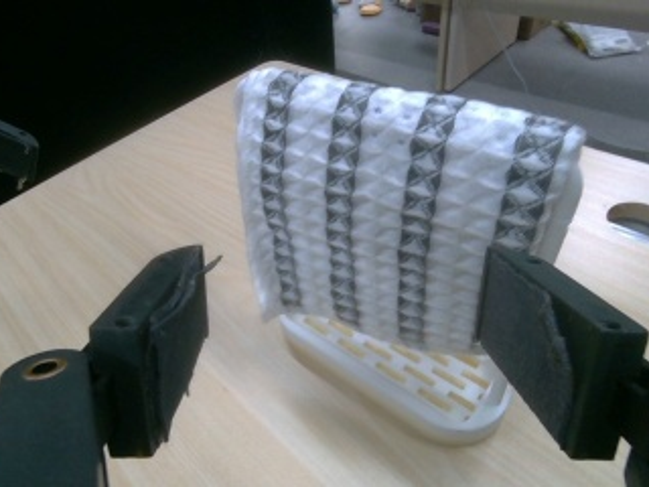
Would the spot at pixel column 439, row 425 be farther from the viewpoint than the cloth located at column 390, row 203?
yes
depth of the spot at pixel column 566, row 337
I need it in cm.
7.4 centimeters
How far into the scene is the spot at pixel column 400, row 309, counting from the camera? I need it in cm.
21.8 centimeters
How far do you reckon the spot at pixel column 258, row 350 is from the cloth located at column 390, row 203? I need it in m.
0.189 meters
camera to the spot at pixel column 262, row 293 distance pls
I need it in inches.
9.5 inches
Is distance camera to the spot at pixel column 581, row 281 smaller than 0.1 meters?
no
